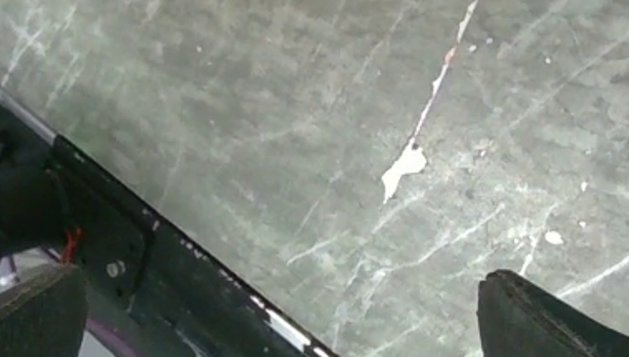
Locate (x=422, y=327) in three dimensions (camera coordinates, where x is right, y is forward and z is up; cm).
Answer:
(5.8, 38.7, -8.0)

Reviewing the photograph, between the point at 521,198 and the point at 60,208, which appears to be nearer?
the point at 521,198

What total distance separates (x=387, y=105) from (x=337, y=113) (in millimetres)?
31

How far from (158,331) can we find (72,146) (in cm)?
14.9

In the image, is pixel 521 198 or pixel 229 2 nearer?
pixel 521 198

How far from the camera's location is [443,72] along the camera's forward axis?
0.354m

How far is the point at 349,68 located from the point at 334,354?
0.550 ft

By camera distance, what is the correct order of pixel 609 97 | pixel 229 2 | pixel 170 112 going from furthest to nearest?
pixel 170 112 > pixel 229 2 > pixel 609 97

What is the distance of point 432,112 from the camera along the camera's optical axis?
361 mm

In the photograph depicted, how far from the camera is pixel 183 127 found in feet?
1.509

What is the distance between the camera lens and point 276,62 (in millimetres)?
410

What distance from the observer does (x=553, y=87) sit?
325mm

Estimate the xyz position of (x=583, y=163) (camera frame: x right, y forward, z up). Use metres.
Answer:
(0.121, 0.324, 0.007)

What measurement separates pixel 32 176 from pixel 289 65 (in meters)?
0.224

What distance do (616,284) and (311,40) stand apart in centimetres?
19.7

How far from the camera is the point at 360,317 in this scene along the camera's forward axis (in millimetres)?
409

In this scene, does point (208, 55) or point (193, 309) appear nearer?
point (208, 55)

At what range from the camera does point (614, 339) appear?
0.333ft

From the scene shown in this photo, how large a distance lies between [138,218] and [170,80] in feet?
0.334

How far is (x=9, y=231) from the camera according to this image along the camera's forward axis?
48.5 cm

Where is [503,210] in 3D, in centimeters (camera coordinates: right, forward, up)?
(9.1, 34.9, -1.5)

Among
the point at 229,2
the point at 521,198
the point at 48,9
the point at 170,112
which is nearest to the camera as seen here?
the point at 521,198

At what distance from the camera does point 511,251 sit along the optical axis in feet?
1.148
